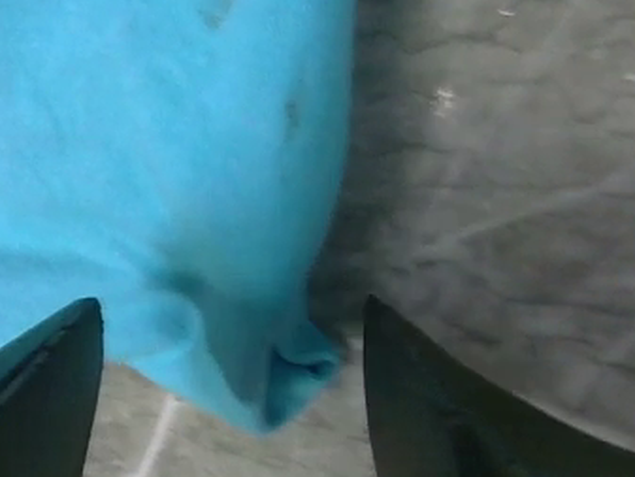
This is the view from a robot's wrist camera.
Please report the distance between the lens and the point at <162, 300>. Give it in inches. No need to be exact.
6 in
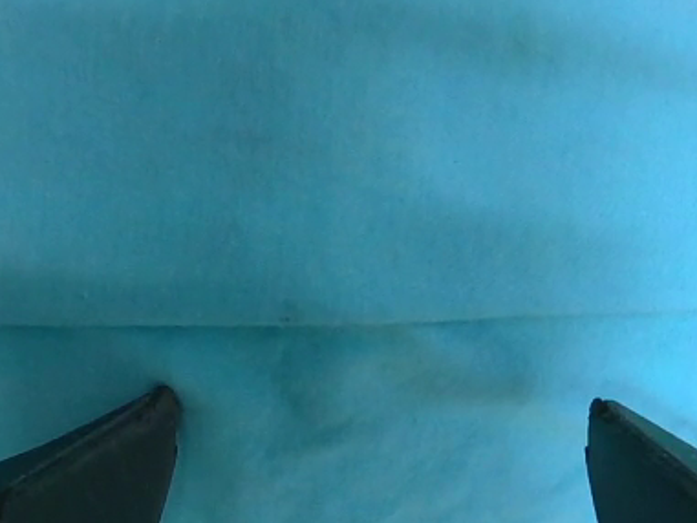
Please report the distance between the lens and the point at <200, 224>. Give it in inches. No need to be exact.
6 in
